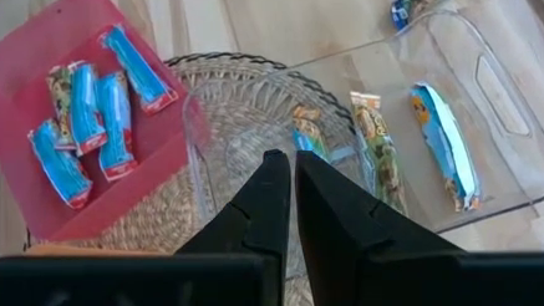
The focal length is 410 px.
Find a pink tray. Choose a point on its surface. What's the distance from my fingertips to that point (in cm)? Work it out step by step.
Where the fingertips would meet: pixel (299, 172), depth ≈ 10.9 cm
Pink tray: pixel (56, 39), depth ≈ 50.4 cm
Ahead = object depth - fingertip depth = 50.4 - 10.9 = 39.5 cm
Right of the fingertips ≈ -26.5 cm
Down from the fingertips ≈ -9.9 cm
Total distance = √(ahead² + right² + down²) = √(39.5² + (-26.5)² + (-9.9)²) = 48.6 cm
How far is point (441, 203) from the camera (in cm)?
37.6
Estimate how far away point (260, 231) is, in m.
0.064
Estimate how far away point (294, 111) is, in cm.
43.4
